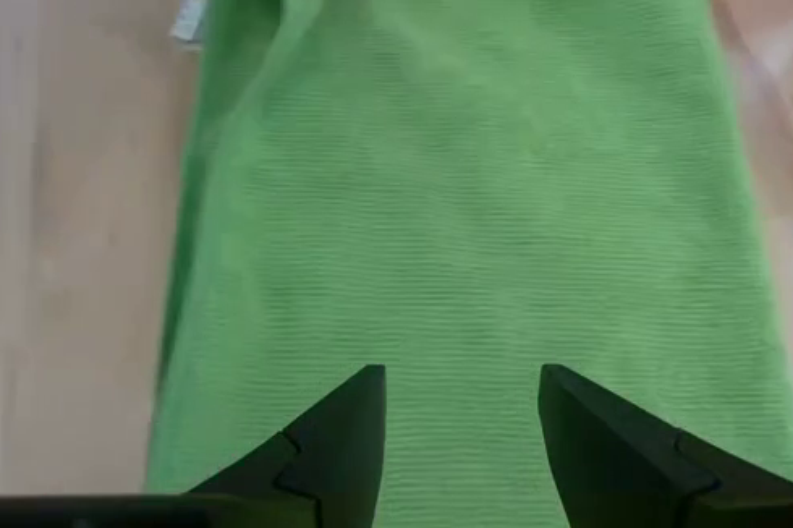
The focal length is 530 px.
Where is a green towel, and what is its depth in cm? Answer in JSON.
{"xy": [466, 201], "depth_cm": 18.7}
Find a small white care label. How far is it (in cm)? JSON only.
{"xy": [186, 31], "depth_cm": 19.9}
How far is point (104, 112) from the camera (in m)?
0.185
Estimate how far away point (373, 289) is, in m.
0.174
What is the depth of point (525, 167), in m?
0.194
